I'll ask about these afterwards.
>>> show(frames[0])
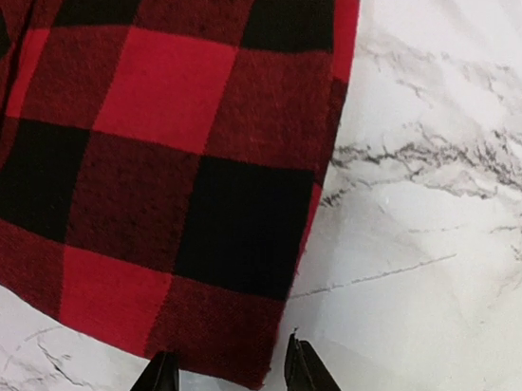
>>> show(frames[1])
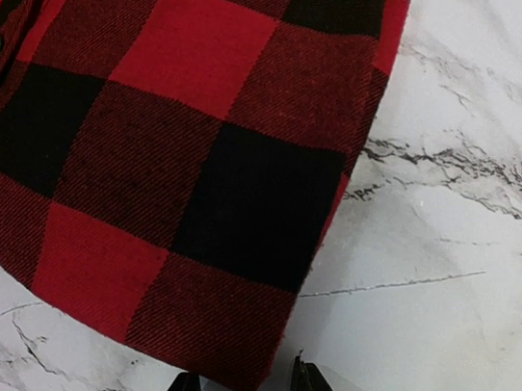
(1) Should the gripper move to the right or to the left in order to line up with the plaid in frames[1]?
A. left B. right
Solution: A.
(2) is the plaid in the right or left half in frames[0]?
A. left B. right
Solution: A.
